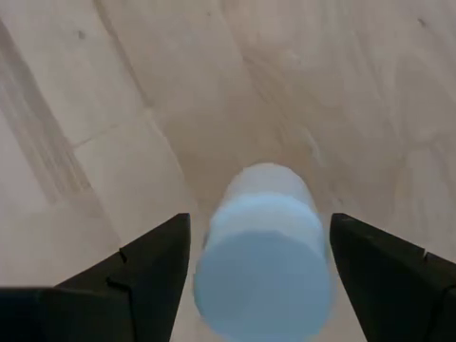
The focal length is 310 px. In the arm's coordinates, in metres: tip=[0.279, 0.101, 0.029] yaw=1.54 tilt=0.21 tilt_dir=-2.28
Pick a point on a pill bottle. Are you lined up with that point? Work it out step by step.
Pill bottle: pixel (263, 252)
Where the gripper would land: (259, 224)
Offset right in the picture ≈ 0.003 m
Offset up in the picture ≈ 0.001 m
Picture right, in the arm's axes = (cos(yaw), sin(yaw)) = (cos(1.54), sin(1.54)) = (0.031, 1.000)
Picture up, in the arm's axes = (-sin(yaw), cos(yaw)) = (-1.000, 0.031)
Move = offset right × picture right + offset up × picture up = 0.003 × (0.031, 1.000) + 0.001 × (-1.000, 0.031) = (-0.001, 0.003) m
Target = tip + move = (0.279, 0.101) + (-0.001, 0.003) = (0.278, 0.104) m
Length of the move = √((-0.001)² + 0.003²) = 0.003 m
Lined up (within 0.02 m)? 0.003 < 0.02, so yes
